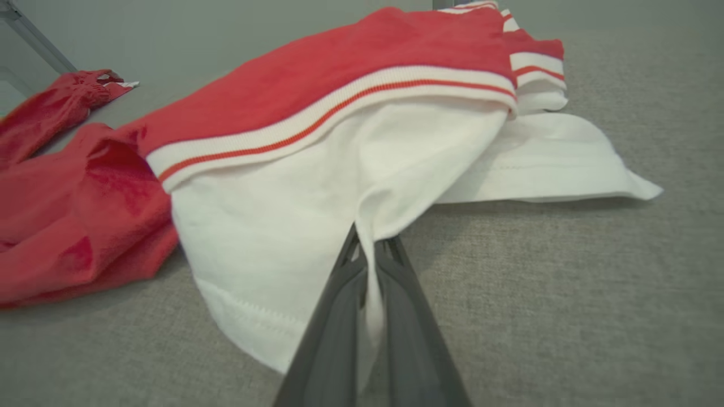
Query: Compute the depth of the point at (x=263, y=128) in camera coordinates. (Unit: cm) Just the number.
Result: 11.4
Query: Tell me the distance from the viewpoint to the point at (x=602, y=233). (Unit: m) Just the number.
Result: 0.102
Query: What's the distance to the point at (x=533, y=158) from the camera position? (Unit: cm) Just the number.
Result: 11.3
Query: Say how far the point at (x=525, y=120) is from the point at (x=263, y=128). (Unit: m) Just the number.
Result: 0.116
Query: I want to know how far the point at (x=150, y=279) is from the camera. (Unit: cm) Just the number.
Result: 13.8
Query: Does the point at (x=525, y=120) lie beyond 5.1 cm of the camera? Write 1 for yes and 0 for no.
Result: 1
